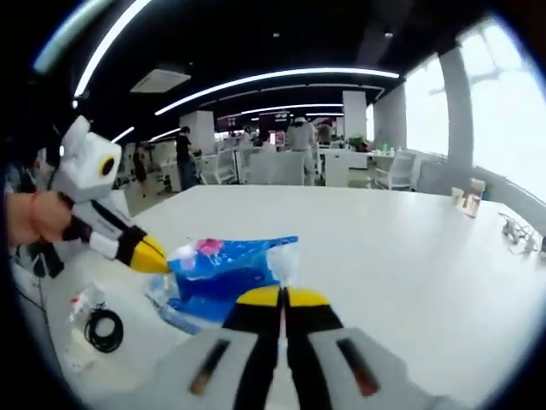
Point (409, 131) and point (207, 100) differ in depth, and the closer of them is point (409, 131).
Point (219, 225) appears at a camera distance of 0.6 meters.
Along the optical axis, point (316, 139) is offset behind point (313, 188) by 1.7 meters.
